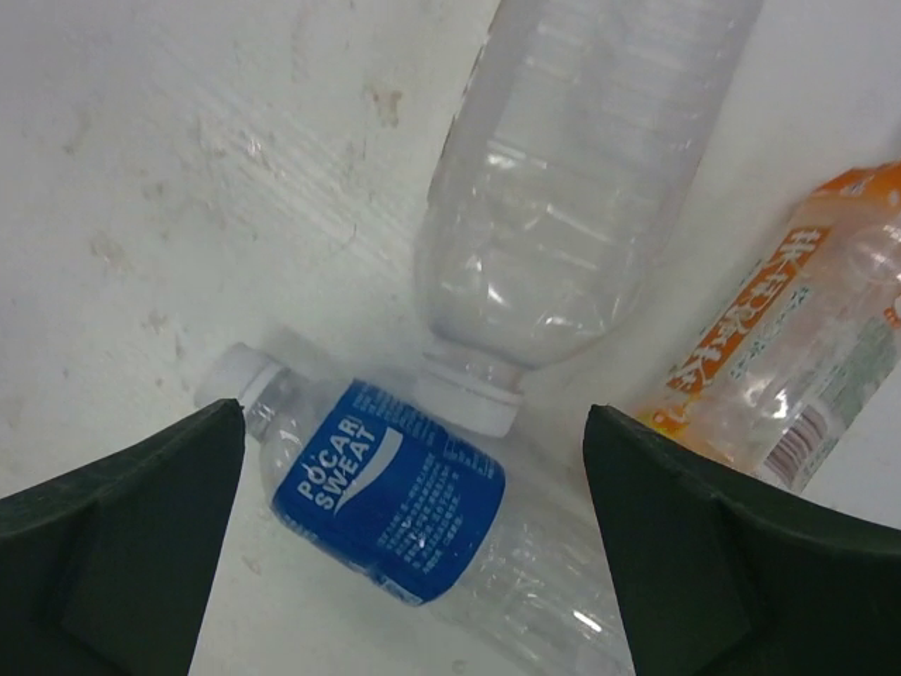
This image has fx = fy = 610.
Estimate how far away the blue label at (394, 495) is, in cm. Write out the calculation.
Physical size: about 6.8 cm
Opposite edges: (310, 440), (476, 549)
Size in the image = sqrt((476 - 310)^2 + (549 - 440)^2) = 199 px
Depth = focal length * physical size / size in the image = 610 * 6.8 / 199 = 20.8 cm
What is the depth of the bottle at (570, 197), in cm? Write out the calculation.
Physical size: about 7.8 cm
Opposite edges: (444, 148), (668, 236)
Size in the image = sqrt((668 - 444)^2 + (236 - 148)^2) = 241 px
Depth = focal length * physical size / size in the image = 610 * 7.8 / 241 = 19.7 cm
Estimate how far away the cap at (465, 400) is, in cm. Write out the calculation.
Physical size: about 3.8 cm
Opposite edges: (415, 380), (513, 419)
Size in the image = sqrt((513 - 415)^2 + (419 - 380)^2) = 105 px
Depth = focal length * physical size / size in the image = 610 * 3.8 / 105 = 22.1 cm
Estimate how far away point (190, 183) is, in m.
0.260
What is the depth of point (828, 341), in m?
0.215
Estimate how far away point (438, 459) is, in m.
0.216
